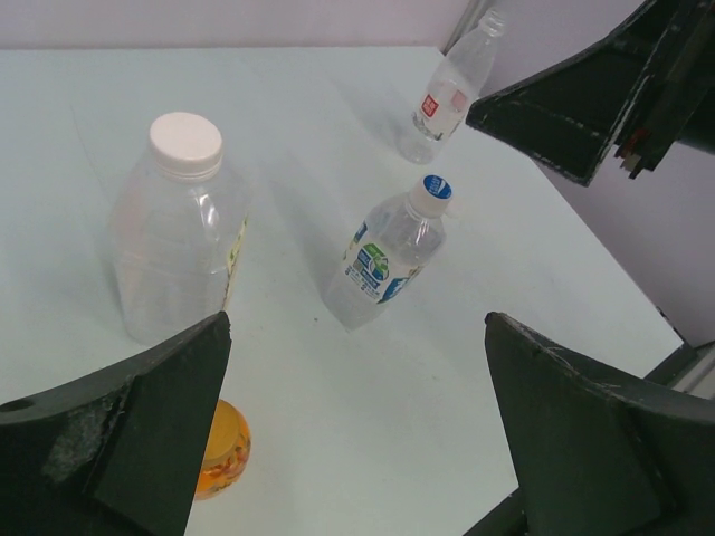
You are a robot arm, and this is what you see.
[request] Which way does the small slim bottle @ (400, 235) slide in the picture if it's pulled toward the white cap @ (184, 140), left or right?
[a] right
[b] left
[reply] b
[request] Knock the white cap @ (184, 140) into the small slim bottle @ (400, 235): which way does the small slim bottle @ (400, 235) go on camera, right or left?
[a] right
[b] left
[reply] a
